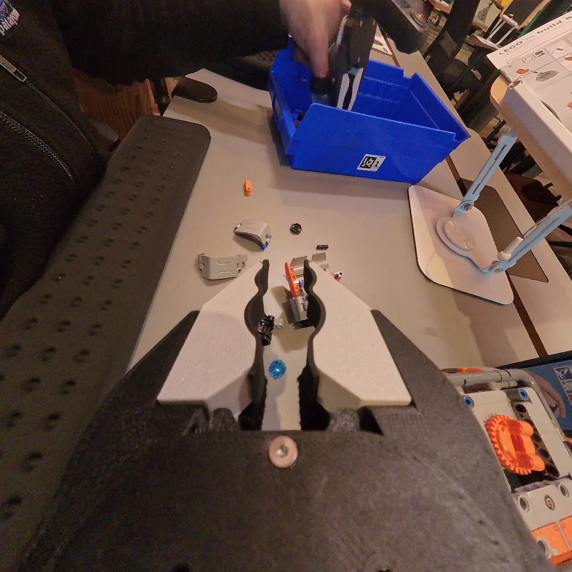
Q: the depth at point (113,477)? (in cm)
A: 4.8
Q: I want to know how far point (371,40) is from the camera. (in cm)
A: 35.3
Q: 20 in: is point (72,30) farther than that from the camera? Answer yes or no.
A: No.
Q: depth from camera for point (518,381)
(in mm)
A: 168
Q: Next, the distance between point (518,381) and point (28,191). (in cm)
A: 39.7
